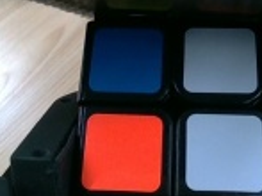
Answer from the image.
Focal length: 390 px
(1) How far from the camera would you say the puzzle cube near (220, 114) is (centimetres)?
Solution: Approximately 8.1 centimetres
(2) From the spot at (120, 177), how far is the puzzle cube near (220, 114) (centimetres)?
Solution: Approximately 2.5 centimetres
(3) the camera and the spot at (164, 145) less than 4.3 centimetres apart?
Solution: Nope
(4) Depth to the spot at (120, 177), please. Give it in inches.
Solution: Approximately 3.1 inches
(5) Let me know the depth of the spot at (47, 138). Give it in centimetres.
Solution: Approximately 8.0 centimetres
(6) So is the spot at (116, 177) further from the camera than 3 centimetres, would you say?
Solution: Yep
